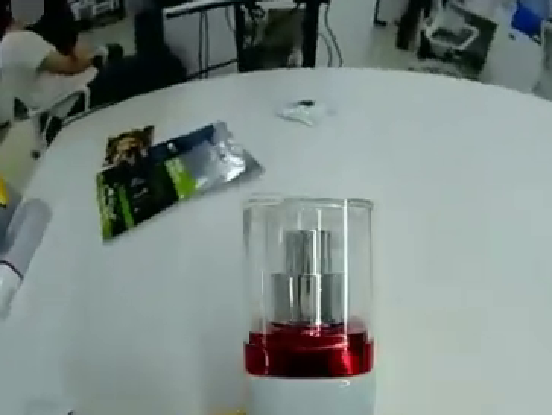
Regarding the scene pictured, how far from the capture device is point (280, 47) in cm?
205.2

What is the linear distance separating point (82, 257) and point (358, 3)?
1.95 metres

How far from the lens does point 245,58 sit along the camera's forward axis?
61.46 inches

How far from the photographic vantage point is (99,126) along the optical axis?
0.41 meters

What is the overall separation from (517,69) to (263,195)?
8.167 feet

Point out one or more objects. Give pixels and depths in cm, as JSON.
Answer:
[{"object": "white counter", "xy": [484, 243], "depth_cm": 24.2}, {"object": "pump bottle", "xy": [309, 395], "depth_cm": 7.4}]

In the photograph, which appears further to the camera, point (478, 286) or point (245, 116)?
point (245, 116)

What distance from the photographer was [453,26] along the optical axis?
2.01m

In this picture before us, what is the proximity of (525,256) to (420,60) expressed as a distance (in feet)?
9.94

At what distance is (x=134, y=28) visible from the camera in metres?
1.79

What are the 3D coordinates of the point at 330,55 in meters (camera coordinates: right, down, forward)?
(0.303, -0.942, 1.793)

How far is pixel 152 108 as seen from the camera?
0.42m

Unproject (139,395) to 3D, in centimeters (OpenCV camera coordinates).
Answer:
(-8.9, 11.1, 16.3)

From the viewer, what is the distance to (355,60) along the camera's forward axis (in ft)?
6.14

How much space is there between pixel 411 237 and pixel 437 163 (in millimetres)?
125

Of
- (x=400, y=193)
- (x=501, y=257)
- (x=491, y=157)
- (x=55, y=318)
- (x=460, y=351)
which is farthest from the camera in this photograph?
(x=491, y=157)

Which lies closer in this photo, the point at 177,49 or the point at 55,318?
the point at 55,318

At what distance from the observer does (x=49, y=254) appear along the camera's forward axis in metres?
0.25
